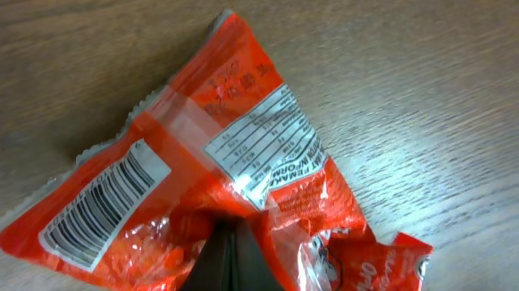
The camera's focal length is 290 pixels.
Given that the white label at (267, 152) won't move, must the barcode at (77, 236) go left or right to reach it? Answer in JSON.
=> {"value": "right"}
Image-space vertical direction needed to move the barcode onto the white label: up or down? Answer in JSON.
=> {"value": "up"}
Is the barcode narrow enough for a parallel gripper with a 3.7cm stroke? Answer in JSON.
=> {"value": true}
